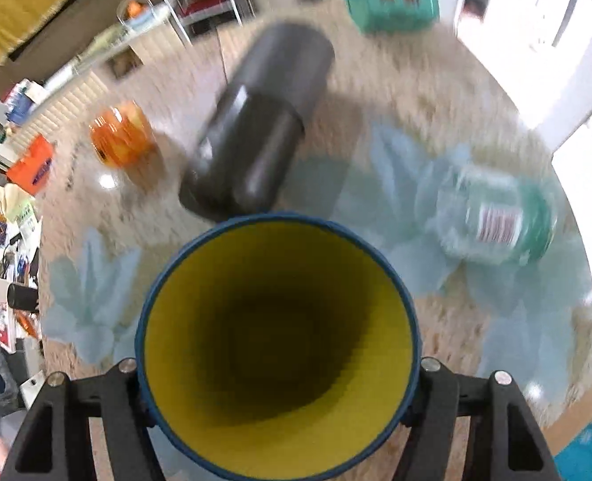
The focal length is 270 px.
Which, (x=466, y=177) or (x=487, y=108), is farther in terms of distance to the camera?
(x=487, y=108)

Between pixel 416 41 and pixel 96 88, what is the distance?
6.100 feet

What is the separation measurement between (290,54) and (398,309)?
218mm

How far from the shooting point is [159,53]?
3.779 ft

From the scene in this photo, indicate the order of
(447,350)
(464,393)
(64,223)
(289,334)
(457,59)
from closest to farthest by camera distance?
1. (464,393)
2. (289,334)
3. (447,350)
4. (457,59)
5. (64,223)

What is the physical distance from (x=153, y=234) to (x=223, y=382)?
0.187 metres

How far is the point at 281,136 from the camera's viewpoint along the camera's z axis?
0.655 ft

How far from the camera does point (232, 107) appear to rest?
0.177 metres

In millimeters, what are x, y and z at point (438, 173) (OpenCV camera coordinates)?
(129, -60, 217)

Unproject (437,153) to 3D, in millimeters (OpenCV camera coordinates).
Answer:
(134, -81, 223)

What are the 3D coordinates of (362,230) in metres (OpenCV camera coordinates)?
(0.053, -0.008, 0.215)

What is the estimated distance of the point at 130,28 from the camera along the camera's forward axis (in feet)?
3.213

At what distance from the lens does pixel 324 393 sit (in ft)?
0.326

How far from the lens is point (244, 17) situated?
1141 mm

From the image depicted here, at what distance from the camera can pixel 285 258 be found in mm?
101

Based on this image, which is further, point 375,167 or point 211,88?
point 211,88

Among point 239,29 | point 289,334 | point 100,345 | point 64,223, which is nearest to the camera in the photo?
point 289,334

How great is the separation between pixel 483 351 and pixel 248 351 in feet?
0.623

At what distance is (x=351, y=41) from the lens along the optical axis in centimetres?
27.4

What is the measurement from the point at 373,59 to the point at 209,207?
25.9 cm

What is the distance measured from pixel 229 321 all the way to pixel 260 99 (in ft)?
0.511

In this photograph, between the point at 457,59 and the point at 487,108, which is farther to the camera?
the point at 457,59

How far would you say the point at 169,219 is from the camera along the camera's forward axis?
0.802 feet
